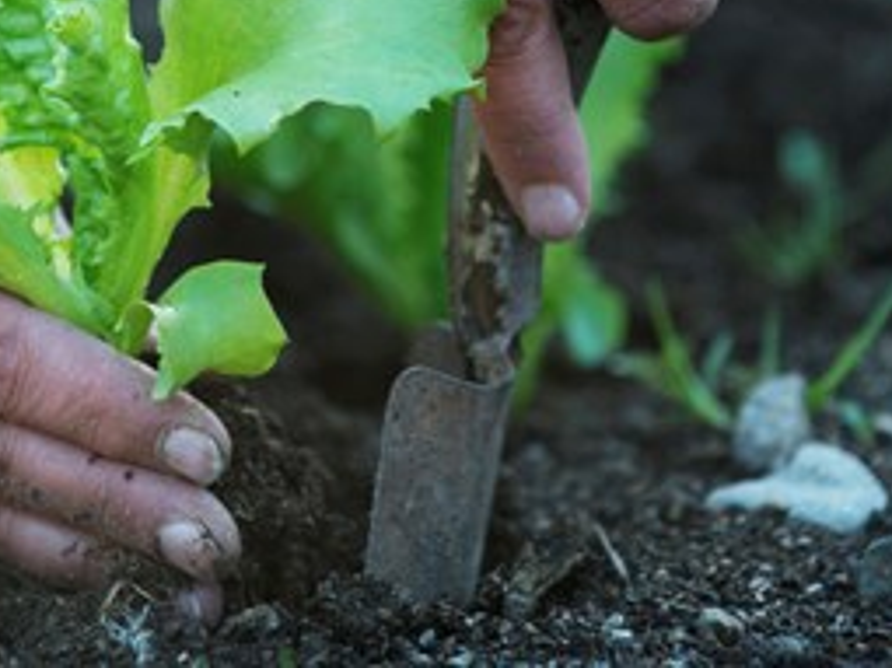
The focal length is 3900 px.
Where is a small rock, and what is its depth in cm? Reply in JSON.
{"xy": [813, 491], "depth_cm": 88.8}
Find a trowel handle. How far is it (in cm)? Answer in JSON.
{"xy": [491, 215], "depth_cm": 81.2}
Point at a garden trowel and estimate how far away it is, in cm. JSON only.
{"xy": [470, 354], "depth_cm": 81.7}
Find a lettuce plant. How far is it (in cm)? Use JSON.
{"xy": [29, 57], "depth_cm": 77.9}
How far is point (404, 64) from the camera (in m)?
0.749
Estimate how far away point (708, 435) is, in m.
0.953
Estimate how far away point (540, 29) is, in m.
0.780
